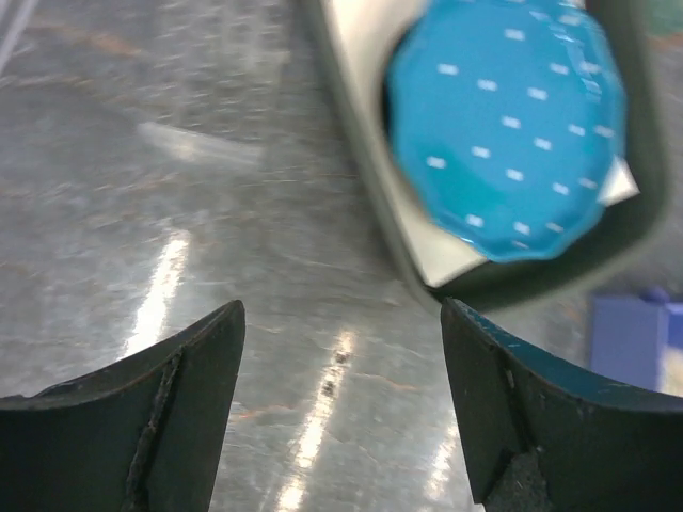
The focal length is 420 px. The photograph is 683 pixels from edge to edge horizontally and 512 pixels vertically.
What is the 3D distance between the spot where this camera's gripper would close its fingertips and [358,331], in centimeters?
18.4

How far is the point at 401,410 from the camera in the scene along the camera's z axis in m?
0.341

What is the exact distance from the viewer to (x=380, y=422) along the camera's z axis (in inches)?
13.25

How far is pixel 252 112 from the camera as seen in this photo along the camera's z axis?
0.301 meters

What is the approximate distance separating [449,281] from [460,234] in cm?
6.6

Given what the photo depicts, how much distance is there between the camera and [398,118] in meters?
0.262

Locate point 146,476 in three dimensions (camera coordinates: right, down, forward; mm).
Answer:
(-37, 40, 76)

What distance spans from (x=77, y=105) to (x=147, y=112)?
4.2cm

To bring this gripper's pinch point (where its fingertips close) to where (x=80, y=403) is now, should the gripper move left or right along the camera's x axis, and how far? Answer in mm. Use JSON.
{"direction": "left", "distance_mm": 38}

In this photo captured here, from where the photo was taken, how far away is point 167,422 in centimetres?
8.4

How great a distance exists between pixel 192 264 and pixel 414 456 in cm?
23.6

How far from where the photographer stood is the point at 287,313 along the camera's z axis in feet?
1.027

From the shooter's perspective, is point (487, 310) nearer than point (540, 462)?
No

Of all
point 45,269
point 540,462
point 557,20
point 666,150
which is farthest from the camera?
point 666,150

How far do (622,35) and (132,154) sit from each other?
0.381 meters

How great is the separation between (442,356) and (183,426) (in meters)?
0.287

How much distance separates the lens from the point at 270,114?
0.305 meters

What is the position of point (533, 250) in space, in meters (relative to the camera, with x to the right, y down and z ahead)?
(0.134, -0.006, 0.302)

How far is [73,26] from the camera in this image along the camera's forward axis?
0.881 ft

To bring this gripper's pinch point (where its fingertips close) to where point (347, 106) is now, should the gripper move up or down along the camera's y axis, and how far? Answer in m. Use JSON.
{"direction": "up", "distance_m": 0.112}

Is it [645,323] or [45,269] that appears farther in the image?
[645,323]

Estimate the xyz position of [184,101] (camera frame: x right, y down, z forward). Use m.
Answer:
(-0.113, -0.108, 0.288)

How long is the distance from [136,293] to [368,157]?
0.181m

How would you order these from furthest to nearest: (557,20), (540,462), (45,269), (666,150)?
(666,150) > (557,20) > (45,269) > (540,462)

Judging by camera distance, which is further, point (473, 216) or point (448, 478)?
point (448, 478)

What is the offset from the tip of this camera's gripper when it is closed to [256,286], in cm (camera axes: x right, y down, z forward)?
(-6.5, 0.2, 15.7)

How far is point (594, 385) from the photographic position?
0.247ft
